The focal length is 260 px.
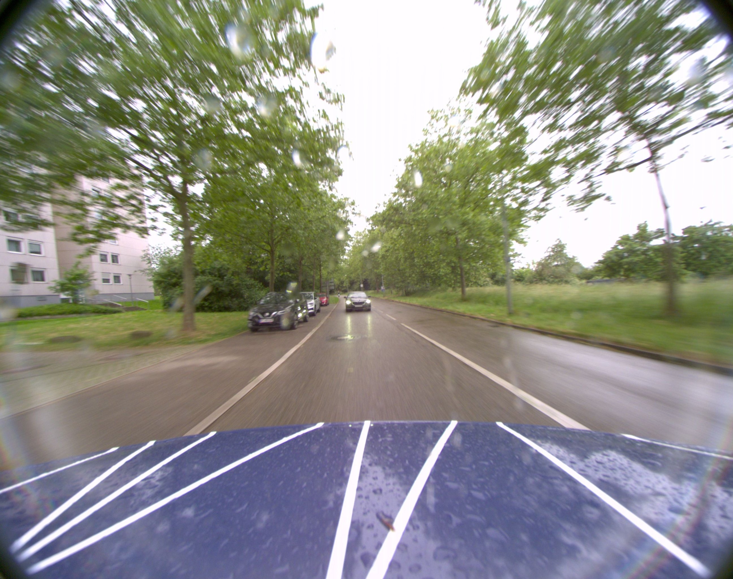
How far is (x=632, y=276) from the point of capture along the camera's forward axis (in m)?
32.0

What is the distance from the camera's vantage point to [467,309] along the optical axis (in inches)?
564

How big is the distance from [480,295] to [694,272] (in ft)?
118

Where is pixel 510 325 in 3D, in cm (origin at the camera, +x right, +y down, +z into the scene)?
(526, 122, 953)

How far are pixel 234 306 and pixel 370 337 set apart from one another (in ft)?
57.0

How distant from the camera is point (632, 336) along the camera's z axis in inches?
244

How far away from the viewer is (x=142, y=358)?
290 inches

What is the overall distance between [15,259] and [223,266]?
61.9 ft

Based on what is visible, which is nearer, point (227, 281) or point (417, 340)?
point (417, 340)

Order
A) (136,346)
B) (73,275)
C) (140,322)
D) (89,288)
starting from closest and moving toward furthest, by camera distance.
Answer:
(136,346), (140,322), (73,275), (89,288)

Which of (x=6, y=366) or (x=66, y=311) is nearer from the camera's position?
(x=6, y=366)

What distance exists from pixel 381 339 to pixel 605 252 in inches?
1474

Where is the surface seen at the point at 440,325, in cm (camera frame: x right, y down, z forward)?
(307, 143, 1096)

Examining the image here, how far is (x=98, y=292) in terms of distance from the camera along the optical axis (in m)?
26.4

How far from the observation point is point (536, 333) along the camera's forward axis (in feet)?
26.6

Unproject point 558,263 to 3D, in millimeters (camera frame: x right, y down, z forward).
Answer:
(41747, -6415, 56362)

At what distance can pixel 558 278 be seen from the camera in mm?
49139

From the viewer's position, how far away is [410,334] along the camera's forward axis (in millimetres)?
9300

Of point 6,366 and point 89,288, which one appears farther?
point 89,288

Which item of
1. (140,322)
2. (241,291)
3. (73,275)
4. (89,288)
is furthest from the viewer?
(89,288)

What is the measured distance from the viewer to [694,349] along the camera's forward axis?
5.17 m

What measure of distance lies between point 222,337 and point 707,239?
175ft

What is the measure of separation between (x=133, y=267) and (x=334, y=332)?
41.1 meters
